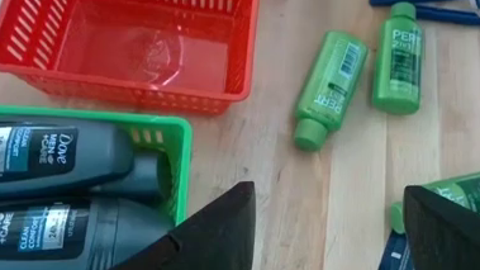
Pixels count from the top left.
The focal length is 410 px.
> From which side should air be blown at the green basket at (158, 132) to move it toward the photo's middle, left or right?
left
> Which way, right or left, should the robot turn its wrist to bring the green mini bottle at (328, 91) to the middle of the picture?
right
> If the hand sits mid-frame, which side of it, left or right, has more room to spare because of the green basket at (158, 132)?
right
